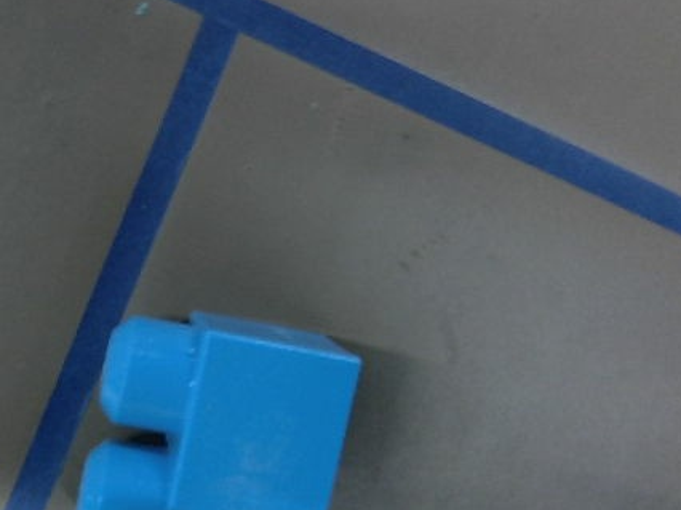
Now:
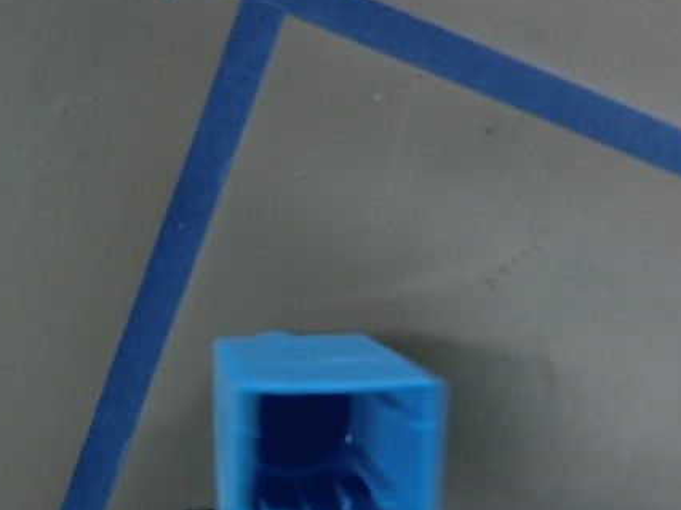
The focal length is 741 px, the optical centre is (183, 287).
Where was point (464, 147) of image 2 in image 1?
[385, 151]
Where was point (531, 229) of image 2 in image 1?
[440, 222]
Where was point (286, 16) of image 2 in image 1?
[240, 34]
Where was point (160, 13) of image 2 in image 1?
[133, 27]
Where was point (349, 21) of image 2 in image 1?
[291, 41]
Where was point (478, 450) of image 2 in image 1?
[391, 408]
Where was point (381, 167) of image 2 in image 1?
[315, 164]
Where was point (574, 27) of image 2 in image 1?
[479, 54]
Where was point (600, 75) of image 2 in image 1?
[499, 95]
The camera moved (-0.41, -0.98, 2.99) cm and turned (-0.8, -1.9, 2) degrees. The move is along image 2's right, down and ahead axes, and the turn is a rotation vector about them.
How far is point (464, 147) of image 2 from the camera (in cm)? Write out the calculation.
In image 1: (385, 151)
Lens distortion: small
With the camera's turn undone = (385, 151) rotated by (0.8, 1.9, -2) degrees = (407, 131)
Shift in x = 407 − 464 = -57 px
Pixels from centre = 407 − 183 = 224 px
Depth = (focal length × move right − pixels from centre × move ahead) ÷ shift = (741 × (-0.41) − 224 × 2.99) ÷ (-57) = (-303.81 − 669.76) ÷ (-57) = -973.57 ÷ (-57) = 17.1 cm
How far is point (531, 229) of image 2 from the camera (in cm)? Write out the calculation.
In image 1: (440, 222)
Lens distortion: small
With the camera's turn undone = (440, 222) rotated by (0.8, 1.9, -2) degrees = (466, 201)
Shift in x = 466 − 531 = -65 px
Pixels from centre = 466 − 183 = 283 px
Depth = (focal length × move right − pixels from centre × move ahead) ÷ shift = (741 × (-0.41) − 283 × 2.99) ÷ (-65) = (-303.81 − 846.17) ÷ (-65) = -1149.98 ÷ (-65) = 17.7 cm
